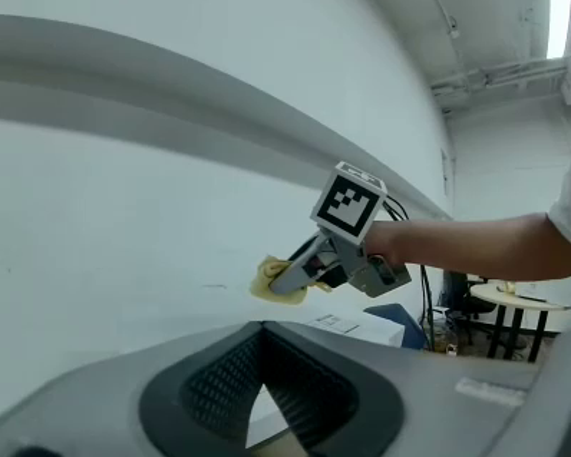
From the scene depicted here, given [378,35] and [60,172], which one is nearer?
[60,172]

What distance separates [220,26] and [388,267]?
2.055 feet

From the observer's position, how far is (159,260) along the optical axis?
47.2 cm

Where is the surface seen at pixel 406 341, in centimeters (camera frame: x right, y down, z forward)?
(64.3, 58.9, 101.9)

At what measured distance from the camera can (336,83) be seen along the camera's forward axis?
28.05 inches

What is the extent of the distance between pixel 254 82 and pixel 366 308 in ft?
3.855

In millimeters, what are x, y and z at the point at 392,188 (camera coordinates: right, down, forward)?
(705, -257, 1366)

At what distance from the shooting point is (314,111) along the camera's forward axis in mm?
622

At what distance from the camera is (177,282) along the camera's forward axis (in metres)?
0.500

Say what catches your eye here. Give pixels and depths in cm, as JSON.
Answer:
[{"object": "cloth", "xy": [267, 277], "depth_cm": 30.8}]

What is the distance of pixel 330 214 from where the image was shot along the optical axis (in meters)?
0.235

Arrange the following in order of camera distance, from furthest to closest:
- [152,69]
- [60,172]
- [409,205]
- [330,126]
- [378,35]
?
[409,205], [378,35], [330,126], [152,69], [60,172]

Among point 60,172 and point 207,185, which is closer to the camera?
point 60,172

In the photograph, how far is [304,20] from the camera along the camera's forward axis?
60.6 cm

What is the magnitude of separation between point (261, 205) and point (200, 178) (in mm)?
210

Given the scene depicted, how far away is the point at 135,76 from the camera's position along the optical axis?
37.7 centimetres

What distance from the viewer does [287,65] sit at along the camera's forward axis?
54.5 cm

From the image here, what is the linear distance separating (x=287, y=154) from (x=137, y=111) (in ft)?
1.601
